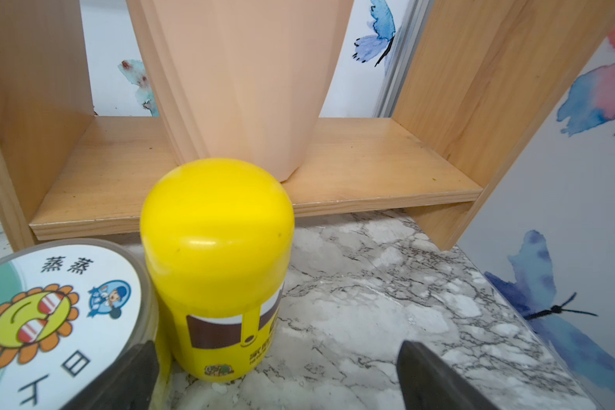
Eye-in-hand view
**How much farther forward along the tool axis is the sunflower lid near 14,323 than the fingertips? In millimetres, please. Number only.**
8

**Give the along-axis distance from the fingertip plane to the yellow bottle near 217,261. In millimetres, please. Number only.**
23

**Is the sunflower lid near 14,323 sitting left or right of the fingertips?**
left

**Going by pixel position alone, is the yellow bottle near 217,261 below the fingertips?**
no

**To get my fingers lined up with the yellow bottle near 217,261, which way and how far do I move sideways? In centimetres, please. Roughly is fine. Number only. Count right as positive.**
-2

